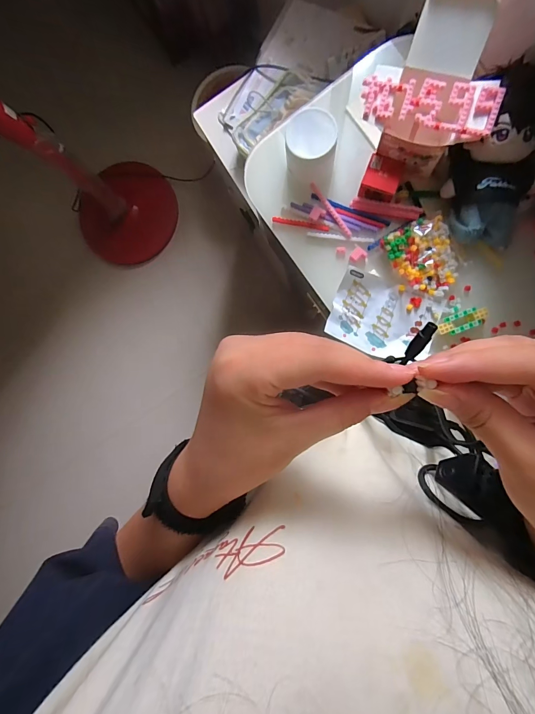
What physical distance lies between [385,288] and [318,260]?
119 millimetres

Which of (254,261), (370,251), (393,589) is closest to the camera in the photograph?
(393,589)

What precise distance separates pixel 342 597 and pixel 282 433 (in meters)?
0.081

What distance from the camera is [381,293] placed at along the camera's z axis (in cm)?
54.7

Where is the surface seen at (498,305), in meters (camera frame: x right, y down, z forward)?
(0.367, -0.082, 0.533)

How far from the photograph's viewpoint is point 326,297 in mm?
560

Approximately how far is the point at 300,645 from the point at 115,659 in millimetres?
90

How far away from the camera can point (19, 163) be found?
1.091m

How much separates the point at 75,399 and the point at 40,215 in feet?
2.294

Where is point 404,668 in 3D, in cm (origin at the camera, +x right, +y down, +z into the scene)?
(5.6, 12.7, 13.7)

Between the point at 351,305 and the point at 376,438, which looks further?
the point at 351,305

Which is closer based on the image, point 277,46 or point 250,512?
point 250,512

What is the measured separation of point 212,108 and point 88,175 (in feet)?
2.064

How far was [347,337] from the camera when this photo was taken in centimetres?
53.8

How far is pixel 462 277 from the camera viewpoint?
0.529 m

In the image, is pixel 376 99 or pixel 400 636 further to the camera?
pixel 376 99

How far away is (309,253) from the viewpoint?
0.565 m

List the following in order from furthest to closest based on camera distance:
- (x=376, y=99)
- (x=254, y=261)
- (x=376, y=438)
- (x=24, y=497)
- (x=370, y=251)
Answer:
(x=24, y=497), (x=254, y=261), (x=370, y=251), (x=376, y=99), (x=376, y=438)

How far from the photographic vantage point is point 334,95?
0.524 m

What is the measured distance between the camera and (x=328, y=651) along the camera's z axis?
139 millimetres

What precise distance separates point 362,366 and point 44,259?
144.3 cm

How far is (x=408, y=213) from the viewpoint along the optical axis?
1.748 feet

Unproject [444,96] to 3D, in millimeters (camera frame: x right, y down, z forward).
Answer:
(231, -339, 437)
